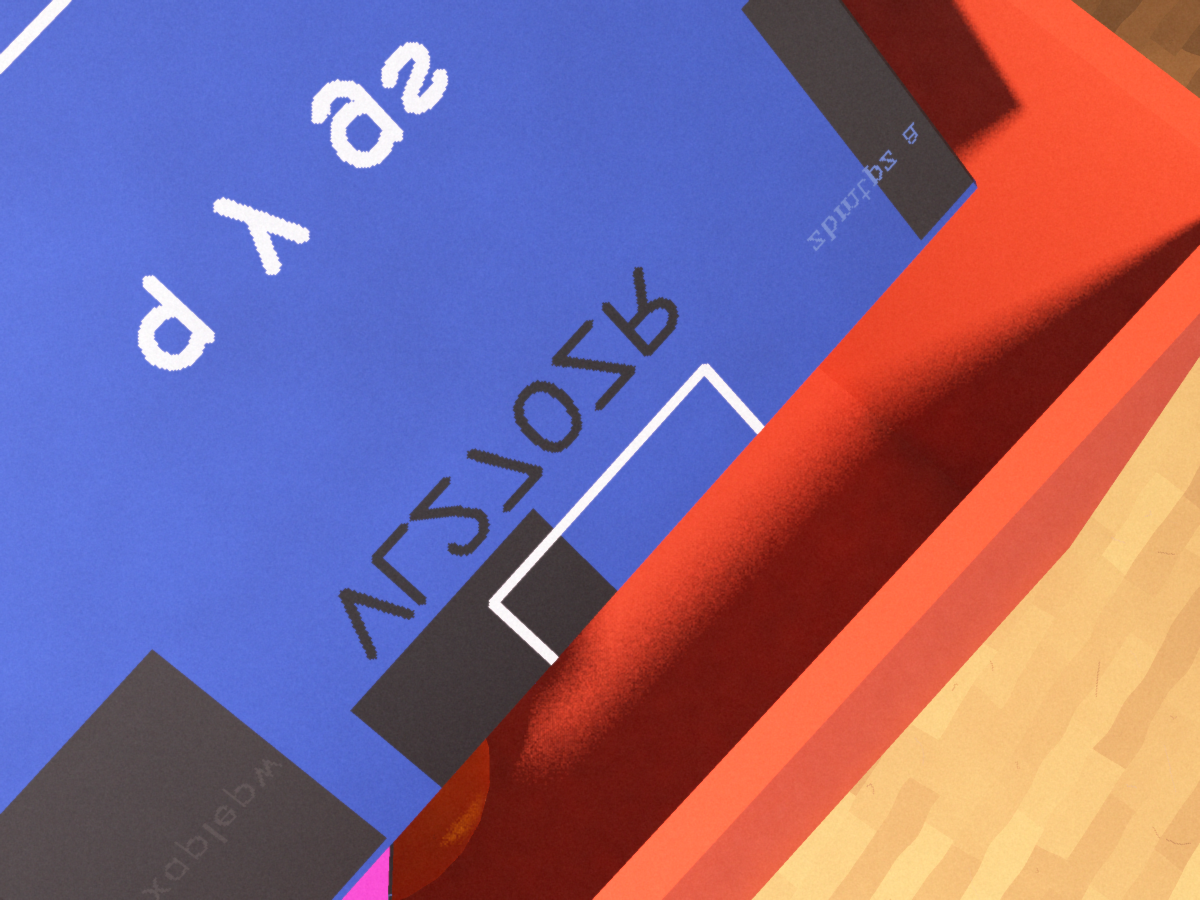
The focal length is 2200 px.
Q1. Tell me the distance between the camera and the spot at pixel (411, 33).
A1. Approx. 34.2 cm.

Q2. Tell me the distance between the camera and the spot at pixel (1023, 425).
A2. Approx. 55.7 cm.

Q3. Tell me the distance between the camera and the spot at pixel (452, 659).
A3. Approx. 37.9 cm.

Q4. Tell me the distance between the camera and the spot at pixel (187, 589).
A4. Approx. 35.2 cm.

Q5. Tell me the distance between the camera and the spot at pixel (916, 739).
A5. Approx. 59.5 cm.

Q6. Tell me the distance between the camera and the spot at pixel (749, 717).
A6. Approx. 59.4 cm.

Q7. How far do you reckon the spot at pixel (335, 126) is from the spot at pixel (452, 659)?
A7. Approx. 9.6 cm.

